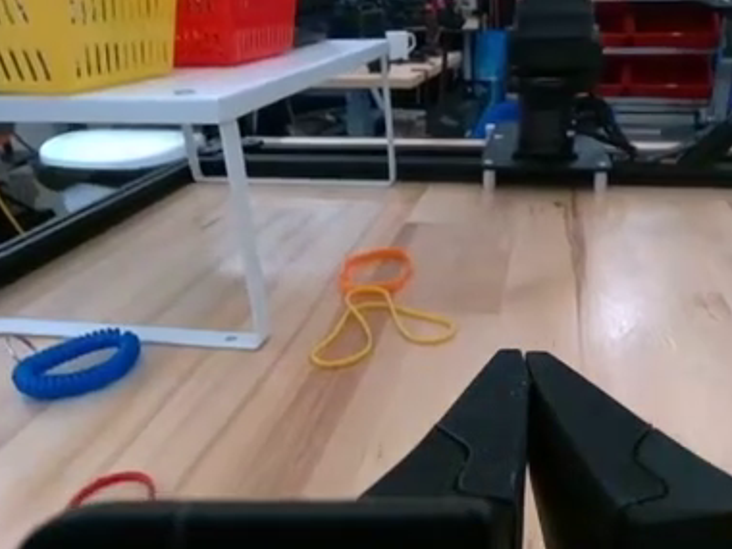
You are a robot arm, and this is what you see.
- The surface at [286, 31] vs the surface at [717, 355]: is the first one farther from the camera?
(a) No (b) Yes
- b
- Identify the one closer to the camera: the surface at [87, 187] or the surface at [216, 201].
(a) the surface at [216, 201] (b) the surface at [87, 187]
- a
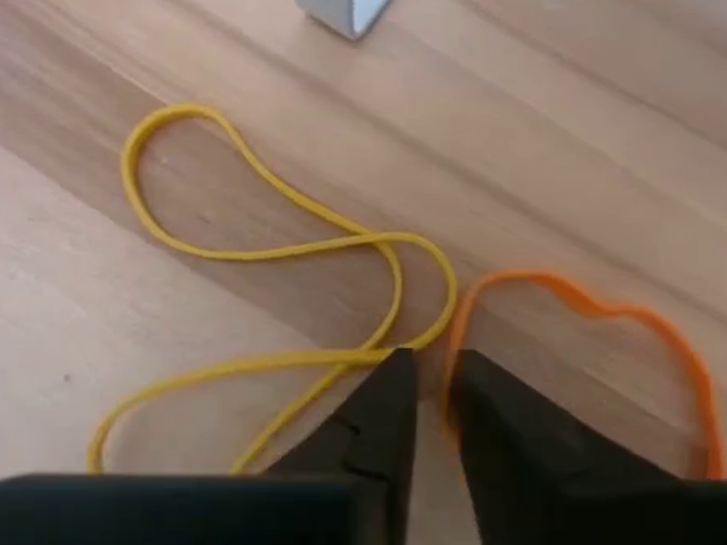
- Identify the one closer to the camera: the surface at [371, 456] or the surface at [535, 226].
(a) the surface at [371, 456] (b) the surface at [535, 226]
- a
